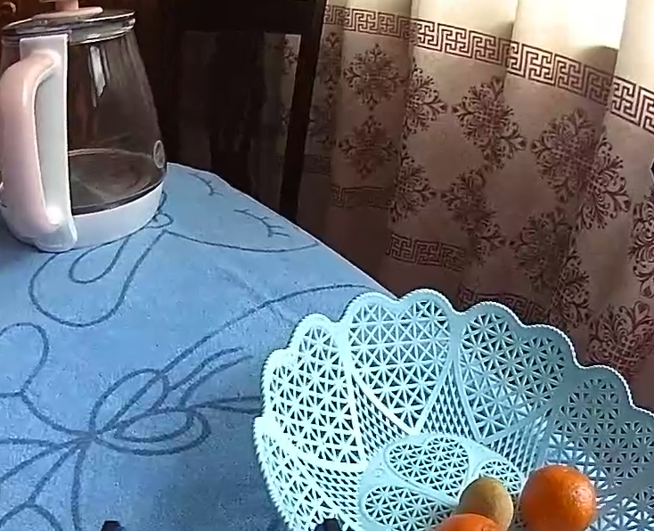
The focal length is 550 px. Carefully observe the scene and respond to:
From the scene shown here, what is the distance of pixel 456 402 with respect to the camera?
0.296 metres

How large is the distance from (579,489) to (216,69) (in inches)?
47.97

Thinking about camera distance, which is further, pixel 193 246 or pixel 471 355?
pixel 193 246

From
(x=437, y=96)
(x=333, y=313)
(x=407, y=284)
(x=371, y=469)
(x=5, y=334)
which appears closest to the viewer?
(x=371, y=469)

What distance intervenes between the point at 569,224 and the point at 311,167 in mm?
677

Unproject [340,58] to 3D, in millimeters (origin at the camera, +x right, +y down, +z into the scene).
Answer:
(44, -440, 1105)

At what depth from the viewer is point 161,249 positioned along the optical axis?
40.9 cm

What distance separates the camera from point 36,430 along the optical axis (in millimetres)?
237

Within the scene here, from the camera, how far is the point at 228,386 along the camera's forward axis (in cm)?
29.1

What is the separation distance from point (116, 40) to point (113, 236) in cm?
16.1

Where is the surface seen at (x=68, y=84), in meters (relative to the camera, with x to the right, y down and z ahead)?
(-0.182, -0.145, 0.364)

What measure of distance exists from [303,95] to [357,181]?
21.9 centimetres

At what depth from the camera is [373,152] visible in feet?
3.742

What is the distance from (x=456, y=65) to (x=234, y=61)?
56.9 centimetres

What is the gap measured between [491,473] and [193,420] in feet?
0.520

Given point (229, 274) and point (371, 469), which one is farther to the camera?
point (229, 274)

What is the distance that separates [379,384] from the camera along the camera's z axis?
0.940ft

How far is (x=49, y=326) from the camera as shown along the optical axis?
0.307 meters

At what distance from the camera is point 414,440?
27.7 cm

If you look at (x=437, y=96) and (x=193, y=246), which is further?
(x=437, y=96)

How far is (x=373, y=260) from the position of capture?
3.820 ft

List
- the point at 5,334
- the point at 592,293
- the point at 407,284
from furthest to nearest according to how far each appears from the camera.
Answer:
the point at 407,284 → the point at 592,293 → the point at 5,334

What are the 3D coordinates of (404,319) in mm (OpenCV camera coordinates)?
(43, 28, 300)
